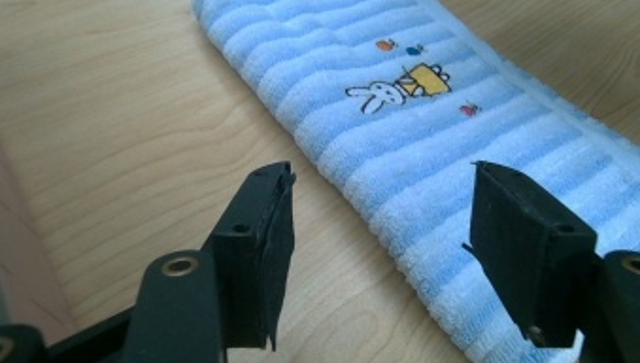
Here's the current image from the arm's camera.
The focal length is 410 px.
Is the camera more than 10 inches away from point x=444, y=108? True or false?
False
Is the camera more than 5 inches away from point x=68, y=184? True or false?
True
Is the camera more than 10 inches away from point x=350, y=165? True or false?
False
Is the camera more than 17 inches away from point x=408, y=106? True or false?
False
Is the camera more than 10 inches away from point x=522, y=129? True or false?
False
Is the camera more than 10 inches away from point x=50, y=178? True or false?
False
